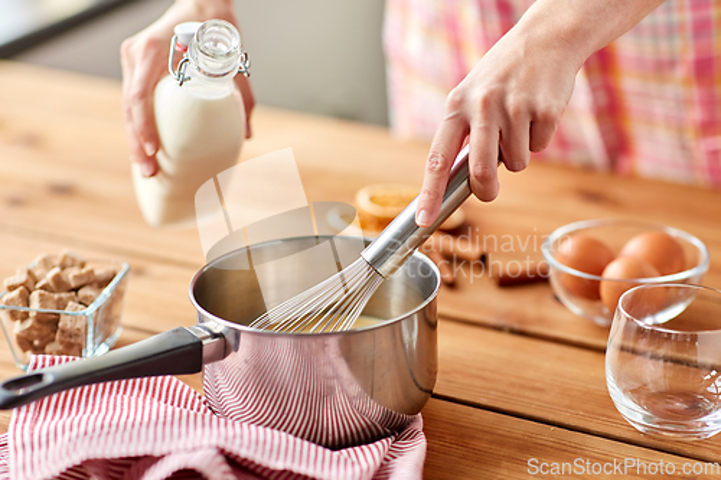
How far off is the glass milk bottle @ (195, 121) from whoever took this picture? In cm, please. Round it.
It's roughly 79 centimetres from the lens.

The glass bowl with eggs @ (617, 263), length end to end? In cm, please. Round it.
12 centimetres end to end.

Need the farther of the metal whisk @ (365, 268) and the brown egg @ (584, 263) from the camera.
It would be the brown egg.

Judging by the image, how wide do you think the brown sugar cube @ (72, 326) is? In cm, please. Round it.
My estimate is 2 centimetres.

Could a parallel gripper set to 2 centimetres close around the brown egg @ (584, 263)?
no

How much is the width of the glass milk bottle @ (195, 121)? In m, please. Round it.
Around 0.07 metres across.

